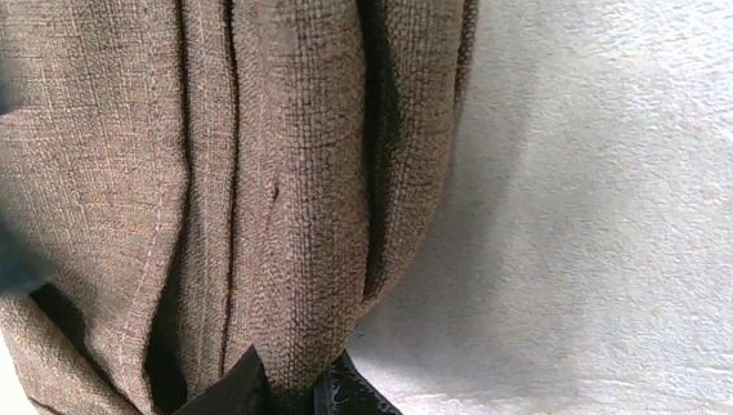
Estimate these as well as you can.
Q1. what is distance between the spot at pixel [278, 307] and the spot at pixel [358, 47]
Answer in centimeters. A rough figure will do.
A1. Roughly 5 centimeters.

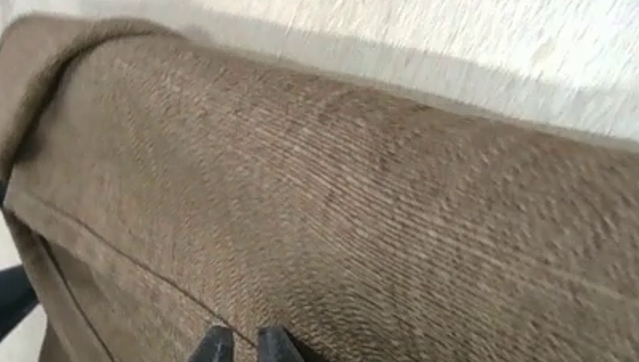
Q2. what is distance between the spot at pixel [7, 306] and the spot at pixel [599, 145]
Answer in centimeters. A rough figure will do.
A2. Roughly 24 centimeters.

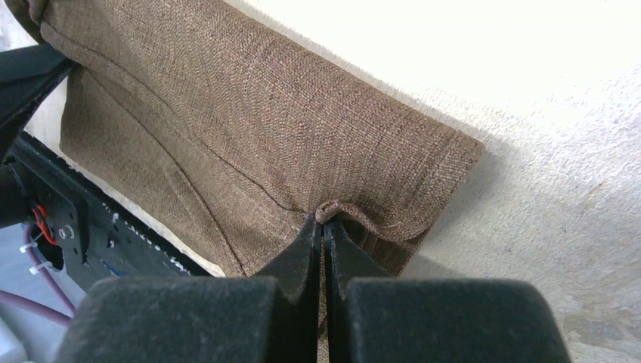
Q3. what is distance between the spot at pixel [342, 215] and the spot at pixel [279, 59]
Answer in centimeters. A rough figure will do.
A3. Roughly 7 centimeters.

